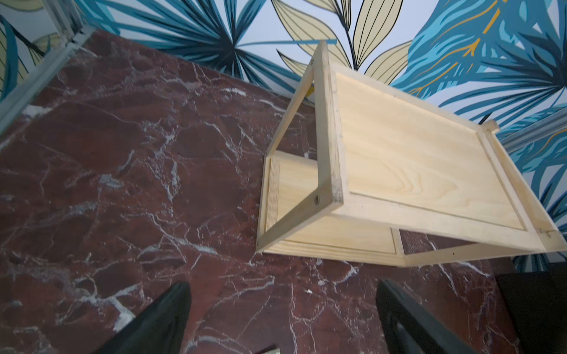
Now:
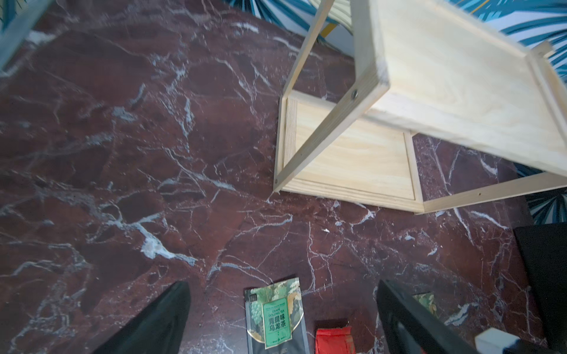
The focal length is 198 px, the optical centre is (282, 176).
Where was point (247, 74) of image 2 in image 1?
[234, 135]
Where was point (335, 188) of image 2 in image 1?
[317, 247]
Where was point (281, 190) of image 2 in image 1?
[263, 252]
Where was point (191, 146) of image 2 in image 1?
[175, 209]
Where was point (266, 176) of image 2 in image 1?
[249, 236]
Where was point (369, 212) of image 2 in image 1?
[352, 268]
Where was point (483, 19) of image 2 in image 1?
[443, 86]
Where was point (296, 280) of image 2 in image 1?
[277, 351]
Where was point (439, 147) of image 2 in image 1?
hidden
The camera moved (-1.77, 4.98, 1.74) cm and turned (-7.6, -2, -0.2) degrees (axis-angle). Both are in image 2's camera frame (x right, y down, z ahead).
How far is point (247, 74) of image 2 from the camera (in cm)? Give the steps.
Same point in image 1: (234, 135)
Lens distortion: small, but non-square pixels can throw off triangulation
Depth ≈ 37.6 cm
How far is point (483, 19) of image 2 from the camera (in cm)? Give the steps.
Same point in image 1: (443, 86)
Lens distortion: small, but non-square pixels can throw off triangulation
Depth ≈ 44.2 cm
